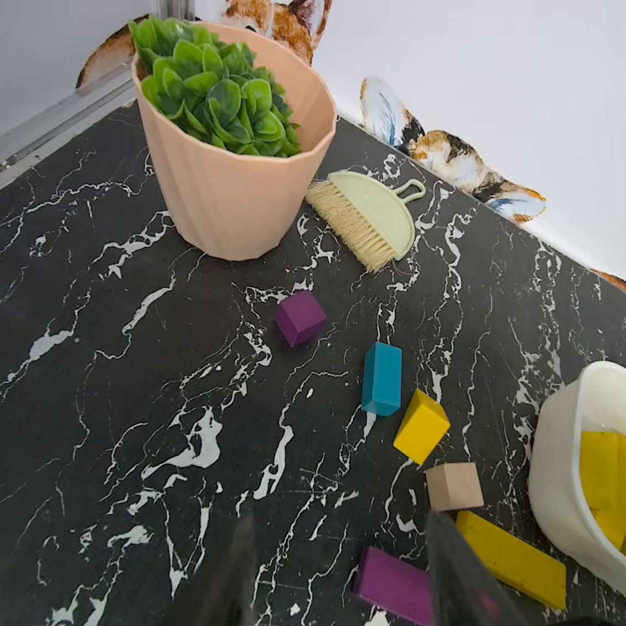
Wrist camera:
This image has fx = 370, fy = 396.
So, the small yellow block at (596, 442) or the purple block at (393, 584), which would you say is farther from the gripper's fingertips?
The small yellow block.
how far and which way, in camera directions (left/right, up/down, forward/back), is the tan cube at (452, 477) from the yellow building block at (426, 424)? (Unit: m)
Right 0.01 meters, down 0.03 meters, back 0.02 meters.
